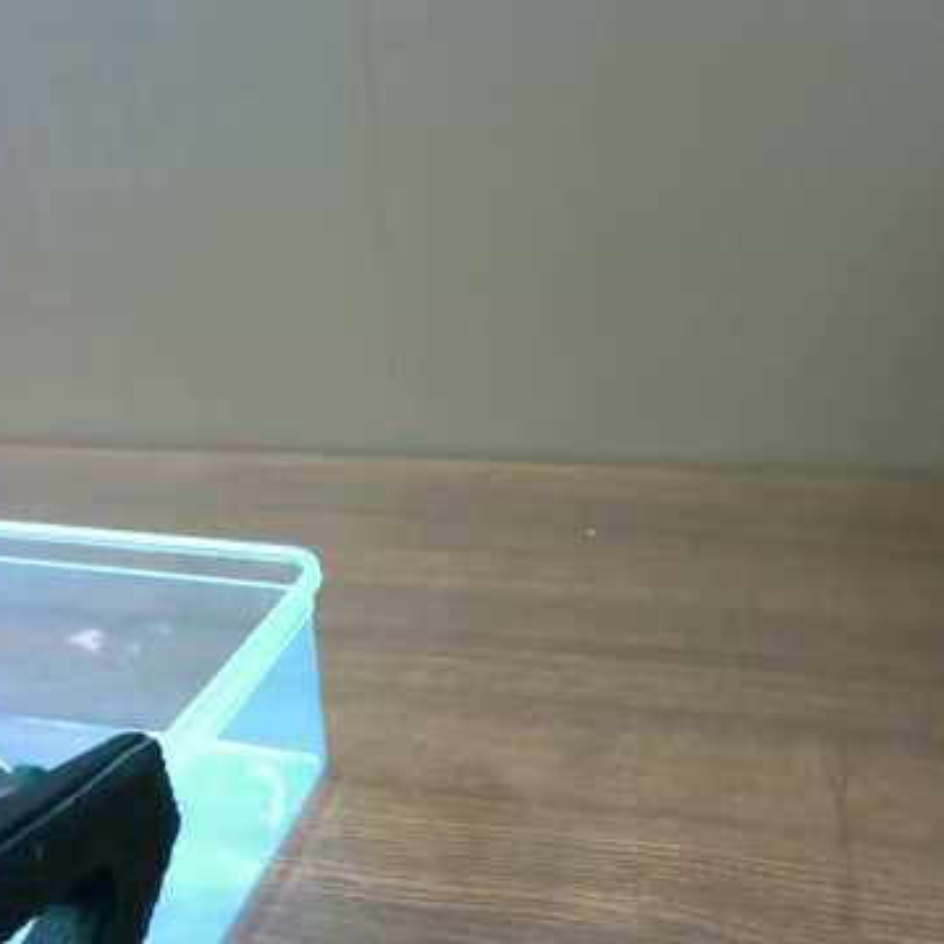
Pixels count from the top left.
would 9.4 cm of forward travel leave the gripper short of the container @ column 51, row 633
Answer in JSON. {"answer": true}
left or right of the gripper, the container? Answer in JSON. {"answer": "left"}
